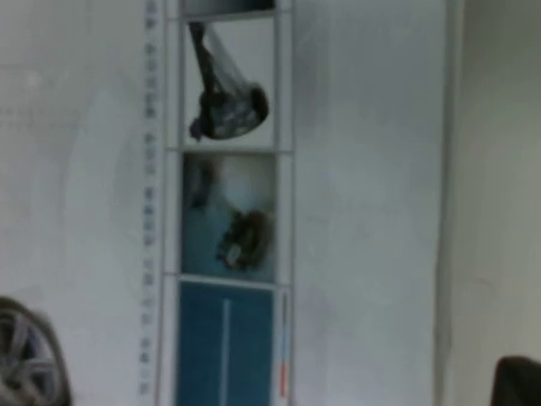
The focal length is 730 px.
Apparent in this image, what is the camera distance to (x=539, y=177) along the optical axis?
20.0cm

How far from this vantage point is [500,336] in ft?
0.671

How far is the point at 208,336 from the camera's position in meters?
0.165

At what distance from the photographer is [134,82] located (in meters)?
0.173

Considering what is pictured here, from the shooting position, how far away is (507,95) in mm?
203

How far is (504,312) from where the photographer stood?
0.669 ft

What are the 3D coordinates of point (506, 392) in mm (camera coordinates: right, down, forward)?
(36, 29, 111)

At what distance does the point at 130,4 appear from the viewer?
172mm

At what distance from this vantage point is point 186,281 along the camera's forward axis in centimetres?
16.7

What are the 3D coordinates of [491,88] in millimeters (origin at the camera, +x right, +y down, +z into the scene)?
(61, -32, 204)

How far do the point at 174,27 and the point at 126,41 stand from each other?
0.046 feet

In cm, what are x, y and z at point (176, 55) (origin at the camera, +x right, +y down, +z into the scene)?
(-2.1, -3.4, 16.6)

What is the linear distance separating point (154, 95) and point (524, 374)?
0.102 metres

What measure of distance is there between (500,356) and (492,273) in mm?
23

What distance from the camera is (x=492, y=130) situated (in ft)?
0.671
